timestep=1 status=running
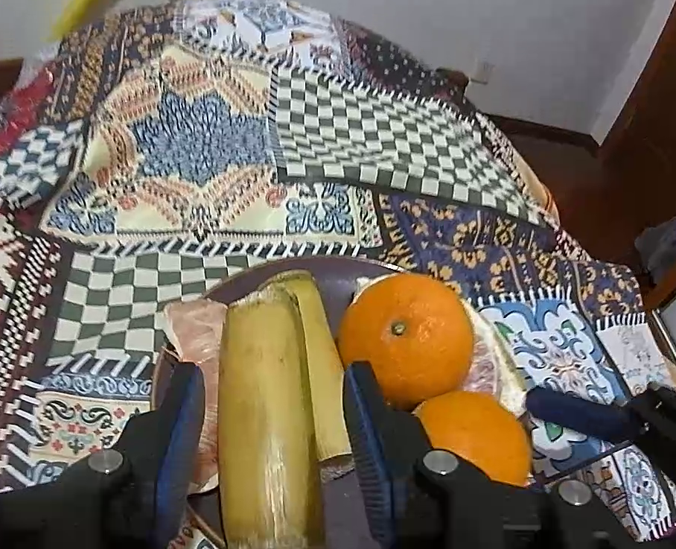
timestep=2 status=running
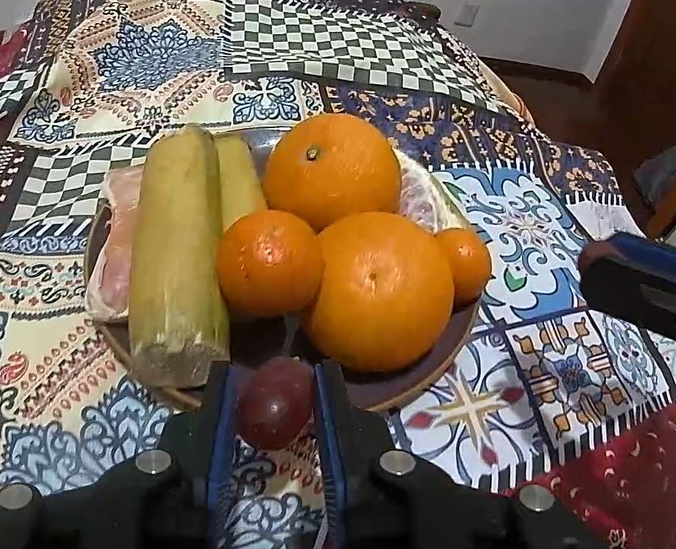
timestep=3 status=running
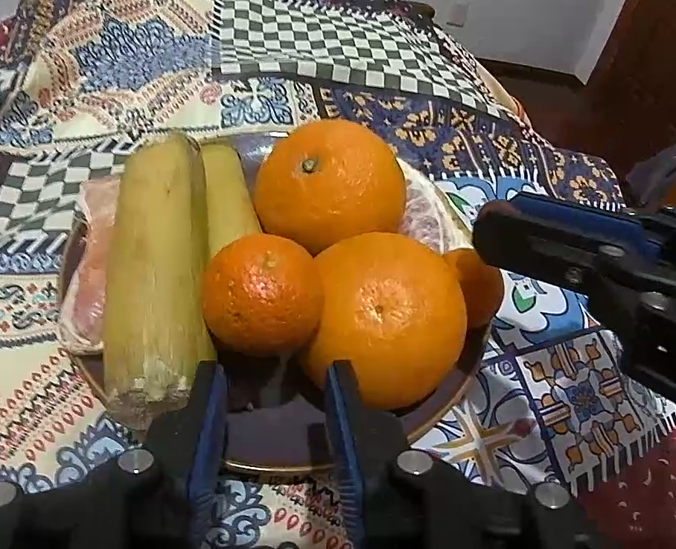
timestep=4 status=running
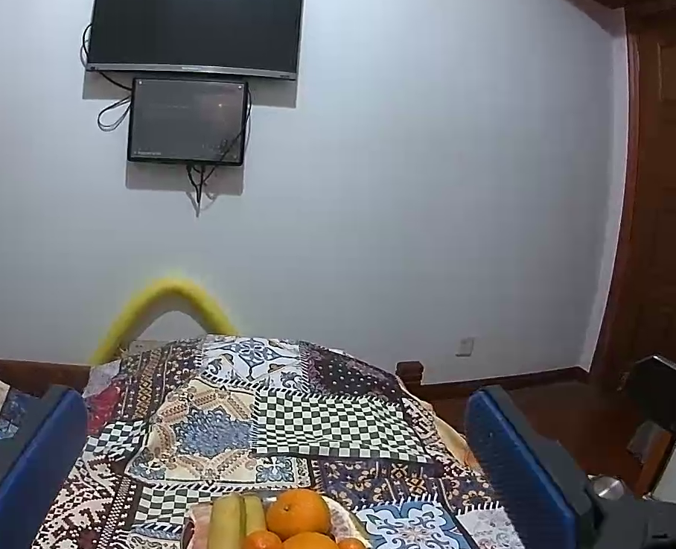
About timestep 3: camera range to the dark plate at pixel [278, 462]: 14 cm
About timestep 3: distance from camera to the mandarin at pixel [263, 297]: 13 cm
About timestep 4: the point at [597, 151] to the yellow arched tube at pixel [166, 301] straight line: 209 cm
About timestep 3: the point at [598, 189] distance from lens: 34 cm
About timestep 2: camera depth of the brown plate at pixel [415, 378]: 18 cm
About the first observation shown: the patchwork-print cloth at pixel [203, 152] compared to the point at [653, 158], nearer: the patchwork-print cloth at pixel [203, 152]
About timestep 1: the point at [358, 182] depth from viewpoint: 35 cm
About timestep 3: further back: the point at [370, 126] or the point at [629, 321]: the point at [370, 126]
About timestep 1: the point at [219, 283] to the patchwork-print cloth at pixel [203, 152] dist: 16 cm
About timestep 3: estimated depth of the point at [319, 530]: 14 cm
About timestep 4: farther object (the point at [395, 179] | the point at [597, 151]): the point at [597, 151]
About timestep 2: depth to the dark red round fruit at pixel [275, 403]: 11 cm
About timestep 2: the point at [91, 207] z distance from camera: 22 cm
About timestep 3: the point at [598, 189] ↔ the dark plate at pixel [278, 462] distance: 34 cm
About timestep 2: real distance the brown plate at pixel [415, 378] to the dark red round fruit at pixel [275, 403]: 8 cm
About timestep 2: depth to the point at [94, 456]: 14 cm
